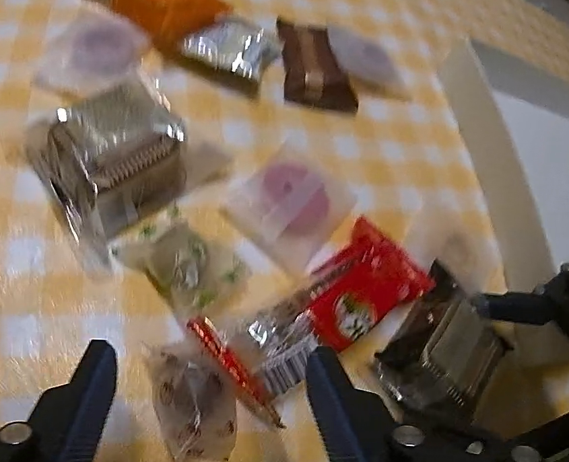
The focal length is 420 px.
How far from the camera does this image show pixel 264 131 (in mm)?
281

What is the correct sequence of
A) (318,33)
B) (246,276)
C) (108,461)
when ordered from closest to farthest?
(108,461)
(246,276)
(318,33)

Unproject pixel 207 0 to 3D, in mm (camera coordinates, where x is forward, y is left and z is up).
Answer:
(287, 52, 175)

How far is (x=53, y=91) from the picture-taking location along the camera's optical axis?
0.246m

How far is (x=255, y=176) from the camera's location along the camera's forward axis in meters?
0.263

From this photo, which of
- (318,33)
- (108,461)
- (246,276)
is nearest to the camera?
(108,461)

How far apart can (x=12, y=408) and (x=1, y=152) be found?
0.154 meters

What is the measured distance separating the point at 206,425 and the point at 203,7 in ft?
0.920

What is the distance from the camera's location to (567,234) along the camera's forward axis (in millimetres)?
329

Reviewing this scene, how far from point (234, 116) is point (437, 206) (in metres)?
0.158

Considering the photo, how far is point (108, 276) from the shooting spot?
217 mm

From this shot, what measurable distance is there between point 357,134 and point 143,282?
18.3 centimetres

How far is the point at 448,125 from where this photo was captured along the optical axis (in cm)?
33.4

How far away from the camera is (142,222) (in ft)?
0.762

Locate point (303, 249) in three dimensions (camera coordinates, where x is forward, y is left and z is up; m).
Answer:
(0.253, -0.011, -0.011)

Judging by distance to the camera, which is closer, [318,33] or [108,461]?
[108,461]

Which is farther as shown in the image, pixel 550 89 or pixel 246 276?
pixel 550 89

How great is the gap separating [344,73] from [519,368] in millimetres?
255

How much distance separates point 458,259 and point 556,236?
123 millimetres

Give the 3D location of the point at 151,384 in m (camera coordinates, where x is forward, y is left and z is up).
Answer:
(0.201, 0.065, -0.078)

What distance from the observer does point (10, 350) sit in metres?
0.183

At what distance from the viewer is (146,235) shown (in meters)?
0.231

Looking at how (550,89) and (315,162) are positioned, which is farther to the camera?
(550,89)
